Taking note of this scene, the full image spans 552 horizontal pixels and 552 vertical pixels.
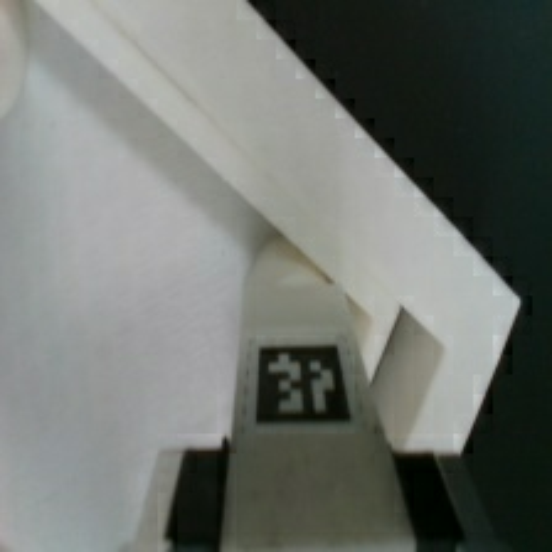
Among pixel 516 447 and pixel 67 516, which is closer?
pixel 67 516

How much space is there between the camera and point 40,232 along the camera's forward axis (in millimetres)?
141

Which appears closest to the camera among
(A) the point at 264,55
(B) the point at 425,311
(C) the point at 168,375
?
(A) the point at 264,55

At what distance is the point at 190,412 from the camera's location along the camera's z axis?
6.33 inches

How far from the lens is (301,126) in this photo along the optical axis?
4.59 inches

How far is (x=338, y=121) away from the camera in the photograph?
11.7 cm

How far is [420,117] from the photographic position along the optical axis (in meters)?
0.150

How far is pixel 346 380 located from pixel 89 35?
8.6cm

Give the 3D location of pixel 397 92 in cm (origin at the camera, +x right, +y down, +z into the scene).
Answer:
(4.4, -3.8, 14.7)

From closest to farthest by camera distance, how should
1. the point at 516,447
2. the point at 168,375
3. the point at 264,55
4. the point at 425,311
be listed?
the point at 264,55 → the point at 425,311 → the point at 168,375 → the point at 516,447

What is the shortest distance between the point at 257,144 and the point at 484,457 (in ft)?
0.461

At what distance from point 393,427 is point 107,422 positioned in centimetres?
11.4

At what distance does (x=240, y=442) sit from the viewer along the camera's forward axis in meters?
0.074

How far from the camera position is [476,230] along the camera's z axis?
161mm

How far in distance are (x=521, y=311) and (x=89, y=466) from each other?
0.612 feet

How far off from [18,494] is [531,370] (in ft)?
0.730

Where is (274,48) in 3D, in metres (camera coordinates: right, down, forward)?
(-0.002, -0.036, 0.112)

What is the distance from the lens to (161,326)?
0.501ft

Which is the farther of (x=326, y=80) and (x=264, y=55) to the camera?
(x=326, y=80)

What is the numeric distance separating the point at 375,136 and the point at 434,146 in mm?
24

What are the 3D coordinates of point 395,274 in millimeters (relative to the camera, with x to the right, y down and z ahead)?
(38, 1, 129)

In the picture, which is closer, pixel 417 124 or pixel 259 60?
pixel 259 60

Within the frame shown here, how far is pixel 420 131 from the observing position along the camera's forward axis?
0.495 ft
